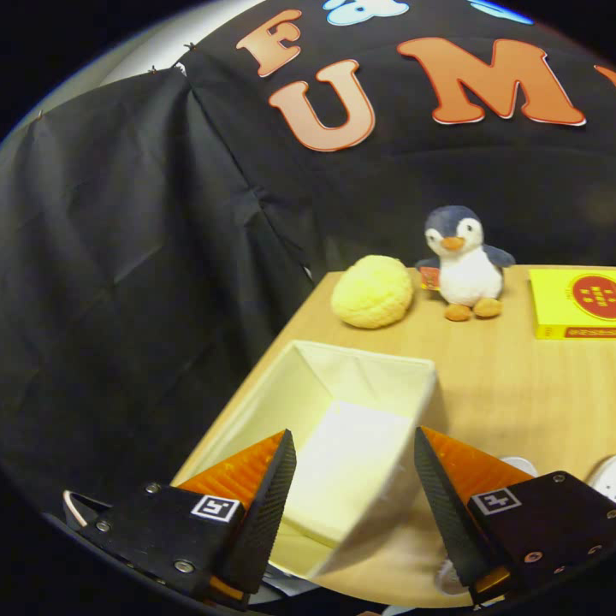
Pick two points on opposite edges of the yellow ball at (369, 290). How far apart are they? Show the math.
True span ≈ 15.0 cm
Opposite edges: (338, 280), (411, 305)
Apparent span = √((411 - 338)² + (305 - 280)²) = 77 px
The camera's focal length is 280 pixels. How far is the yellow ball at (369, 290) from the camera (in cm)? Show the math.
Distance from the camera = focal length × true span / apparent span = 280 × 15.0 / 77 = 54.5 cm
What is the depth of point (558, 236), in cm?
51.3
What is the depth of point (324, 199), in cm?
82.8
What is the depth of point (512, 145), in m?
0.415
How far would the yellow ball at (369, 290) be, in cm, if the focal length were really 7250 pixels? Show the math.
Distance from the camera = focal length × true span / apparent span = 7250 × 15.0 / 77 = 1412.3 cm
